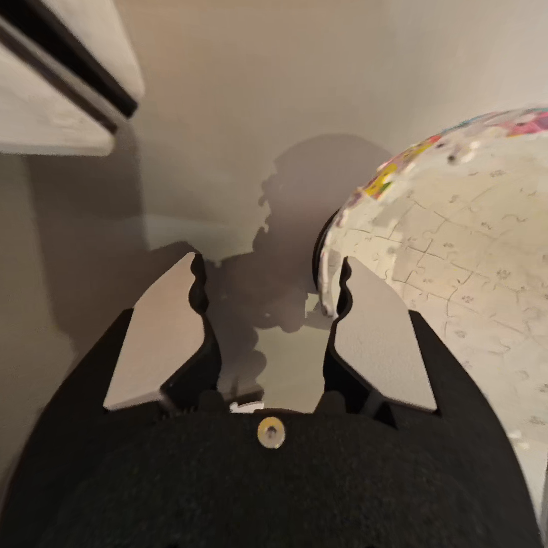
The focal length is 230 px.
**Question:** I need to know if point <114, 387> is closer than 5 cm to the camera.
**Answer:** Nope

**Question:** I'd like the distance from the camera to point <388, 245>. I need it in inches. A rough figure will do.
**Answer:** 6

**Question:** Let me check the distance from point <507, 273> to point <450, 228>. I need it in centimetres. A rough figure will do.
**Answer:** 4

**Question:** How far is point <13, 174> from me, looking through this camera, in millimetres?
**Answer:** 114

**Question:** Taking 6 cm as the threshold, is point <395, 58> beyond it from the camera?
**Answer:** Yep

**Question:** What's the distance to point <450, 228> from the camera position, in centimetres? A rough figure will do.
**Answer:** 13

